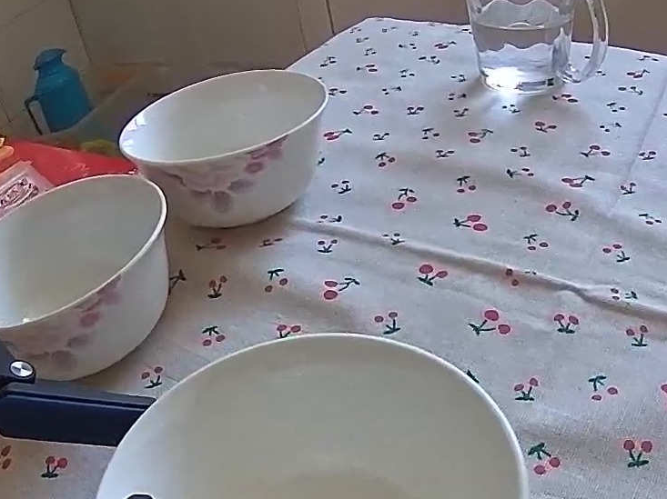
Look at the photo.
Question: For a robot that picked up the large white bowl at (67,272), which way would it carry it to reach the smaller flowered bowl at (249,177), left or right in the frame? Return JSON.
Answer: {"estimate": "right"}

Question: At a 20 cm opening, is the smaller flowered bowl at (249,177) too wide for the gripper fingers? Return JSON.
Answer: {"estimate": false}

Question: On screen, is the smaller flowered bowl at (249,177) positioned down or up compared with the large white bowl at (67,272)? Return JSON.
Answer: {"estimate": "up"}

